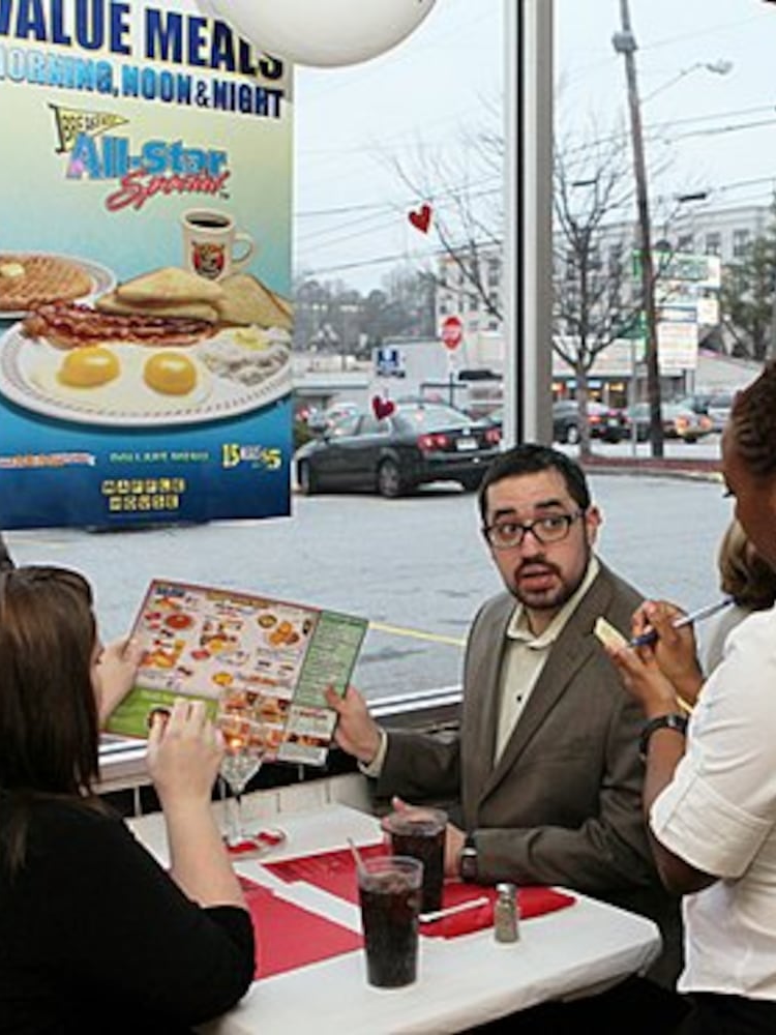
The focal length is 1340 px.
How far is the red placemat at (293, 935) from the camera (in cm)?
198.5
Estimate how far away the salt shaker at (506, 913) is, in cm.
196.1
